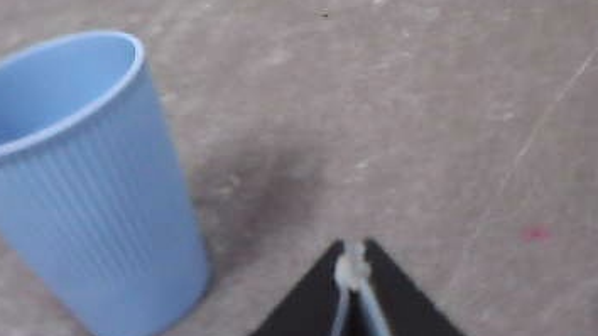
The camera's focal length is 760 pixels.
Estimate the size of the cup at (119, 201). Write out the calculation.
Real span ≈ 12.3 cm
Edge pixels: (4, 60), (198, 297)
Span in the image = √((198 - 4)² + (297 - 60)²) = 306 px
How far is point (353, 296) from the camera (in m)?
0.110
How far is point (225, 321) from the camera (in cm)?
30.4
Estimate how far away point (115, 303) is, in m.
0.294
